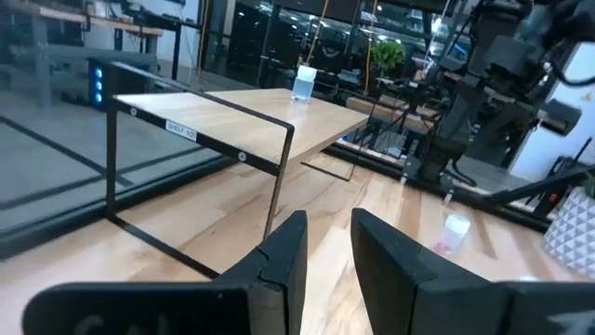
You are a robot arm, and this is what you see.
Q: how far are the fingertips from the white bottle at [457, 224]? 41.9 cm.
